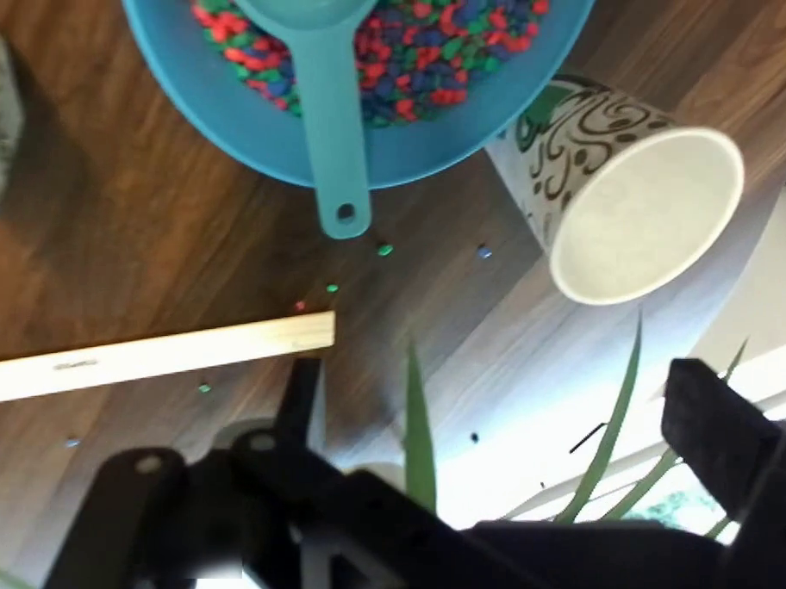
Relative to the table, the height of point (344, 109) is 69 mm.
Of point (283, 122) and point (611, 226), point (611, 226) is higher.
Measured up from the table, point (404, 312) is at 0 mm.
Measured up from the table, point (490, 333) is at 0 mm.
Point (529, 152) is 65 mm above the table.
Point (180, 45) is 46 mm above the table.
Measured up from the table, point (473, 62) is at 46 mm.
